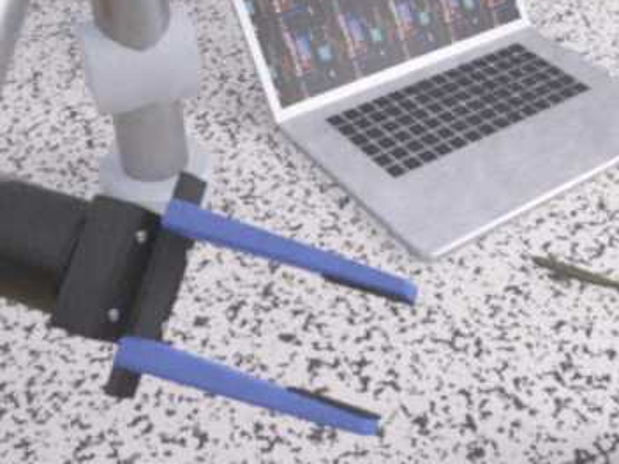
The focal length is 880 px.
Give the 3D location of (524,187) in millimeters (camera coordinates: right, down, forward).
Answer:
(195, -40, 782)

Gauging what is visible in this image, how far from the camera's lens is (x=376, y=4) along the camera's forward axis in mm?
903

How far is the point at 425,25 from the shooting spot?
36.66 inches

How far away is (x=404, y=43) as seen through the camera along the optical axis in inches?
36.22

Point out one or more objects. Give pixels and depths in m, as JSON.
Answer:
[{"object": "laptop", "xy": [417, 50], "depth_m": 0.927}]

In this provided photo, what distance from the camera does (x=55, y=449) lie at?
1.985 ft

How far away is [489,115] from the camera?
863mm

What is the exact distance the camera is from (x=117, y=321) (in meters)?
0.370

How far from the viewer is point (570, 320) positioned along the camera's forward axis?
0.681 meters

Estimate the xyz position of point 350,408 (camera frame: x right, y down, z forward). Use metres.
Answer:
(0.015, 0.066, 0.328)

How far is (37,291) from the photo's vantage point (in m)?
0.381
